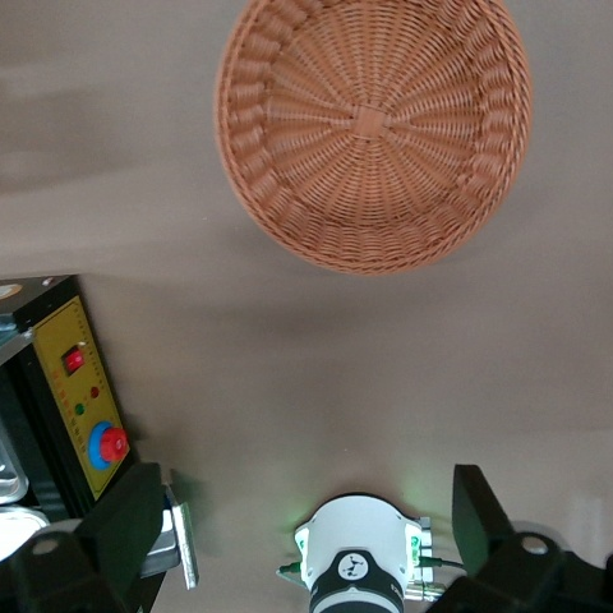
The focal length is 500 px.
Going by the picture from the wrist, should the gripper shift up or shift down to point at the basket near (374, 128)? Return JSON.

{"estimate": "up"}

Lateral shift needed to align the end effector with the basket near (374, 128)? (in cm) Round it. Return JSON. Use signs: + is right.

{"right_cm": 4}

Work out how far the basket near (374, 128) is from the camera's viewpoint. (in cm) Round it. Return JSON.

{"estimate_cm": 50}

